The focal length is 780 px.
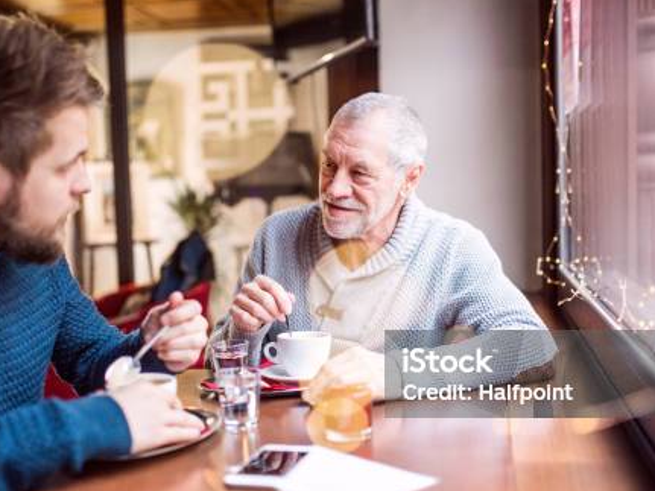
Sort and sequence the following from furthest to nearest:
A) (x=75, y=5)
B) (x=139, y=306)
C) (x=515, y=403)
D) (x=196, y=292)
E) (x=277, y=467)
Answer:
(x=75, y=5) > (x=139, y=306) > (x=196, y=292) > (x=515, y=403) > (x=277, y=467)

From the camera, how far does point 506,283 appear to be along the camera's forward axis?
1.66 meters

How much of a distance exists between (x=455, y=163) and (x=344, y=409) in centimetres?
209

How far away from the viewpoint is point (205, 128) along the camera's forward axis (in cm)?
598

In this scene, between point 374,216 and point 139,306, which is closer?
point 374,216

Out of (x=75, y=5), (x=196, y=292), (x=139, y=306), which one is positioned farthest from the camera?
(x=75, y=5)

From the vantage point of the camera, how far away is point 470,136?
3061 mm

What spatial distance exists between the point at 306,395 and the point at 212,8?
15.3 ft

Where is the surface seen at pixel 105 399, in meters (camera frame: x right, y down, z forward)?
(-0.28, 0.19, 0.97)

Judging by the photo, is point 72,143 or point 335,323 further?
point 335,323

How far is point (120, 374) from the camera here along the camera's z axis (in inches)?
45.8

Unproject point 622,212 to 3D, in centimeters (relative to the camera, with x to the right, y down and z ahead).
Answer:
(79, -9, 213)

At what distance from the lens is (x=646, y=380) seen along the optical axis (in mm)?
1416

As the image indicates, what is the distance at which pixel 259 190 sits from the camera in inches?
217

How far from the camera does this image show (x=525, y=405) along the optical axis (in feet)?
4.46

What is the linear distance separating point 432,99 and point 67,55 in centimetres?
213

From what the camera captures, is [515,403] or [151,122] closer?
[515,403]

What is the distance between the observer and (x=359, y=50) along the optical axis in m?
2.88

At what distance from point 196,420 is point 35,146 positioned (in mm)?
439

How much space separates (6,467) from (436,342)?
1012mm

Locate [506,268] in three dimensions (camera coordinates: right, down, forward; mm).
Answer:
(686, 88, 3016)

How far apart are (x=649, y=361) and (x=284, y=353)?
26.1 inches

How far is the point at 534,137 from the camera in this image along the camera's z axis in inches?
120
